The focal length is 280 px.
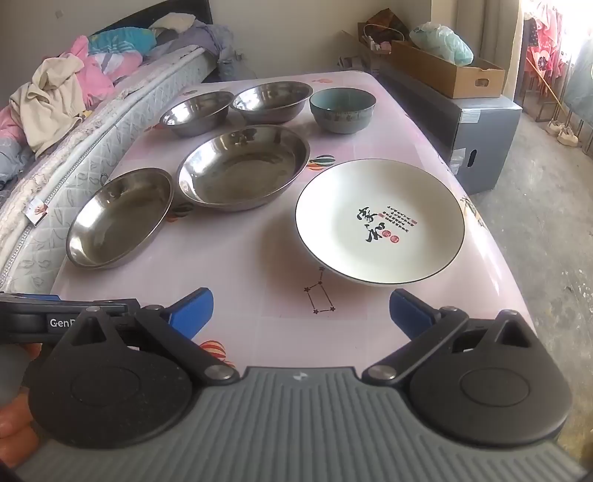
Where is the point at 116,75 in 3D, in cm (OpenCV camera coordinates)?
(-91.3, -75.5, 100.4)

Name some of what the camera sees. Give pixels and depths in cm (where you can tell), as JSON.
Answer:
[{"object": "grey cabinet", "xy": [478, 122], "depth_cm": 73.2}, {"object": "cardboard box", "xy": [450, 70], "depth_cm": 68.3}, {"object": "teal ceramic bowl", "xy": [343, 109]}]

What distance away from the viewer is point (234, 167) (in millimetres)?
420

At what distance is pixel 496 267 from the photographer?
0.258 m

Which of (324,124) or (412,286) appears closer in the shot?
(412,286)

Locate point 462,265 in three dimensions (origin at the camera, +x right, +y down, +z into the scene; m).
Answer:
(0.177, 0.042, 0.264)

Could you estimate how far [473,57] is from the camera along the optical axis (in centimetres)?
75.9

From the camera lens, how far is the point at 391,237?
28.9 cm

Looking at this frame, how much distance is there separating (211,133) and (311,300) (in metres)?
0.411

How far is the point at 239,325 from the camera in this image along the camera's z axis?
0.813 ft

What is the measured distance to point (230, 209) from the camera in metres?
0.337

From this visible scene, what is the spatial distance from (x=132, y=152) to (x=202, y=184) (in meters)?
0.268

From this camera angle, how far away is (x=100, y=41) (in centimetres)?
112.7

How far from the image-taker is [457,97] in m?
0.730

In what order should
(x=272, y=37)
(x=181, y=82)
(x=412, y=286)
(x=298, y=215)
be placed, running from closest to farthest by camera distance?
1. (x=412, y=286)
2. (x=298, y=215)
3. (x=181, y=82)
4. (x=272, y=37)

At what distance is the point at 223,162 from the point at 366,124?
24.6 centimetres

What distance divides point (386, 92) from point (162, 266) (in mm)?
611

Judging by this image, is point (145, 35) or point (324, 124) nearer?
point (324, 124)
